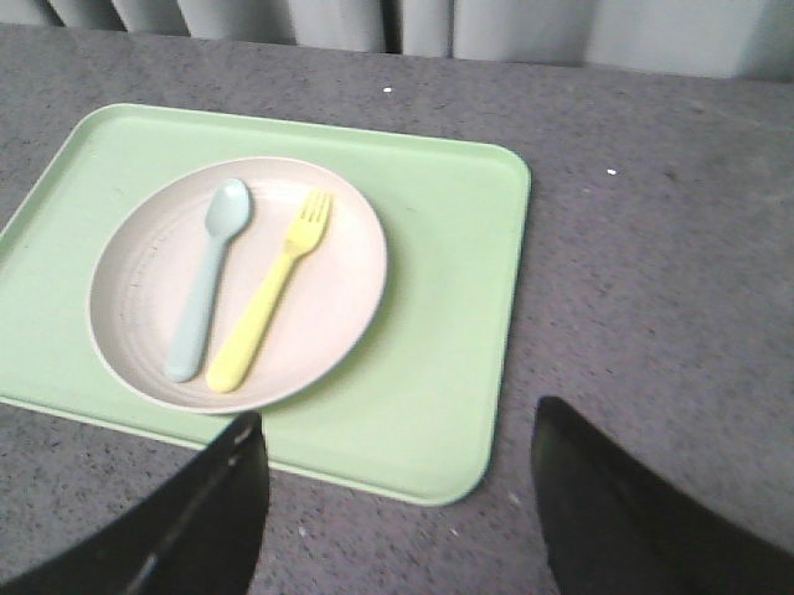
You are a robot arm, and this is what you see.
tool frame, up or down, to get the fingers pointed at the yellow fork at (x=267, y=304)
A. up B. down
B
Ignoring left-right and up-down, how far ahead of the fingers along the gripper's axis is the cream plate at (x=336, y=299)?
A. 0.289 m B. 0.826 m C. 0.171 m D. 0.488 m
A
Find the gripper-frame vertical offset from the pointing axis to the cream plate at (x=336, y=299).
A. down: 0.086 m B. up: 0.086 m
A
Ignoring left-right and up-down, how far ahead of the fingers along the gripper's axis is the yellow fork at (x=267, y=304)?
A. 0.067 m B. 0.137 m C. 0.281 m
C
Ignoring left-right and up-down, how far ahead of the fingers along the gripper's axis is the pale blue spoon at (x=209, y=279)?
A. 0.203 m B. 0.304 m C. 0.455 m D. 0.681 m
B
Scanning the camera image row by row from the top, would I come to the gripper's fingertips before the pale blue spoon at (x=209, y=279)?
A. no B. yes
A
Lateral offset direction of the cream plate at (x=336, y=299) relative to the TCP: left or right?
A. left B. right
A
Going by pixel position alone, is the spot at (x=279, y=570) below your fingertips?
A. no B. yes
B
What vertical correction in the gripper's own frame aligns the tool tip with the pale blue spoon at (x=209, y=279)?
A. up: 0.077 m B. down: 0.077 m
B
